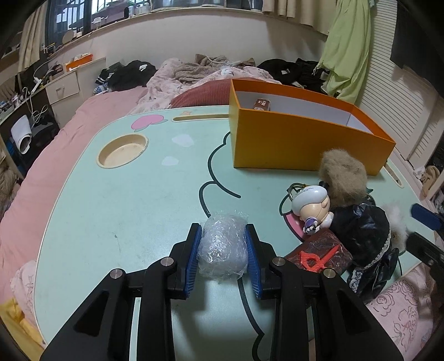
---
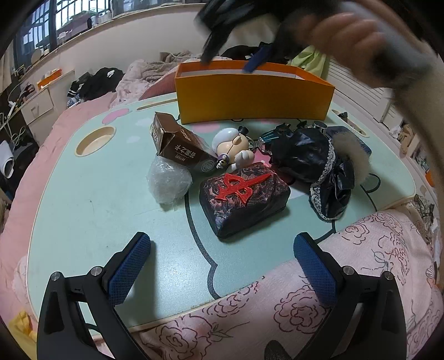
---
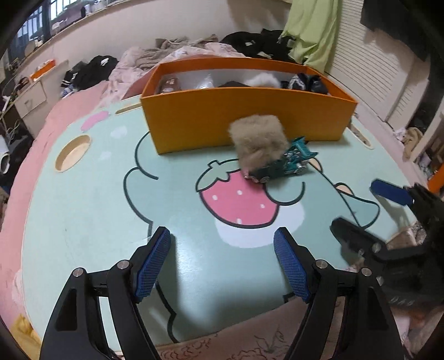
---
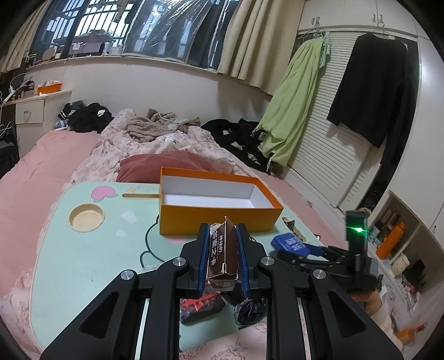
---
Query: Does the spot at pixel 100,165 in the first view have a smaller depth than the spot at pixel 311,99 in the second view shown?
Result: yes
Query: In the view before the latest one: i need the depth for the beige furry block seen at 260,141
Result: 11 cm
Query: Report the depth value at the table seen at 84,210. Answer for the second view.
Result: 13 cm
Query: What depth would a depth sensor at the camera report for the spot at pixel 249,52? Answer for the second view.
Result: 103 cm
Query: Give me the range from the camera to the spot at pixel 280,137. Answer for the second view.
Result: 13 cm
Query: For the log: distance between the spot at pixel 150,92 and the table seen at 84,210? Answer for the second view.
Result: 31 cm
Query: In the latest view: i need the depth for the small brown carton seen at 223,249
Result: 10 cm
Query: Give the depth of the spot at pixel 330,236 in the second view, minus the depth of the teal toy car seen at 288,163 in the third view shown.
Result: -4 cm
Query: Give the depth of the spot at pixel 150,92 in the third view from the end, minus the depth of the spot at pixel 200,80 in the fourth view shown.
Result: -88 cm
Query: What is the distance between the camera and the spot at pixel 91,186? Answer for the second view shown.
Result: 15 cm
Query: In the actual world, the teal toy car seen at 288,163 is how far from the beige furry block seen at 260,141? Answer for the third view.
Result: 5 cm
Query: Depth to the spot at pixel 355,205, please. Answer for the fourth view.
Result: 75 cm
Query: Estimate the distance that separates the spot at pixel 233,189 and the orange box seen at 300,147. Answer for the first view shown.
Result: 8 cm
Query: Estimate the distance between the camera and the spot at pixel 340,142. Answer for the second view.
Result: 13 cm
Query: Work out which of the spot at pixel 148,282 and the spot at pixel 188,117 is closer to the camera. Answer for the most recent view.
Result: the spot at pixel 148,282
